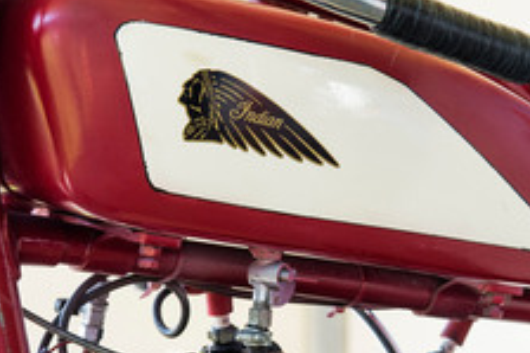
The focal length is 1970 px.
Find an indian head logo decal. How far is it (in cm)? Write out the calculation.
Location: (244, 119)
Edges: (183, 91), (337, 164)
Size in pixels = √((337 - 183)² + (164 - 91)²) = 170 px
Physical size ≈ 12.0 cm
Depth = focal length · physical size / size in pixels = 1970 · 12.0 / 170 = 139.1 cm
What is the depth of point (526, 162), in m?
1.541
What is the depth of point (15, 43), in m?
1.336
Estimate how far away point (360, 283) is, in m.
1.532
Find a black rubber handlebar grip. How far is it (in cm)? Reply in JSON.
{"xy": [460, 36], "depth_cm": 135.1}
